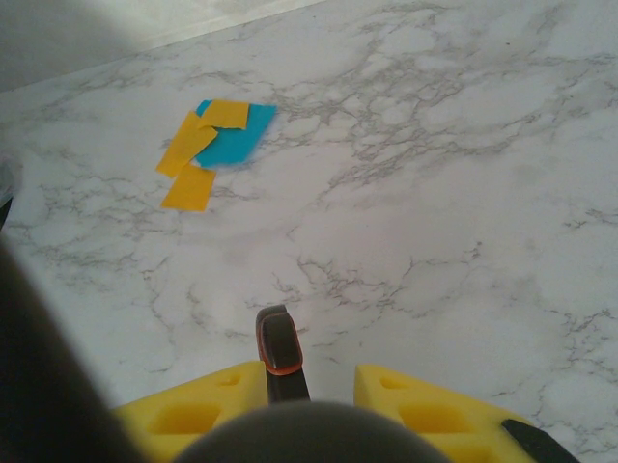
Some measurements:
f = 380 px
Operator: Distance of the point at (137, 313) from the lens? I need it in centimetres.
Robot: 33.7
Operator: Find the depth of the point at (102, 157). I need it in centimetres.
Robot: 42.9
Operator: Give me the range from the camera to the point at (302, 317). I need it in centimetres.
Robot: 30.3
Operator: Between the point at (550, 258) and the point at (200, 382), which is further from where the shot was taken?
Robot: point at (550, 258)
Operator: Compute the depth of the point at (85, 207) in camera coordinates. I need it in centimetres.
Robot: 40.3
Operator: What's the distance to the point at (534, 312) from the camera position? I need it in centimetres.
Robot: 26.8
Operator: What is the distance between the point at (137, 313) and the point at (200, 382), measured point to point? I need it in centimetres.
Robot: 29.2
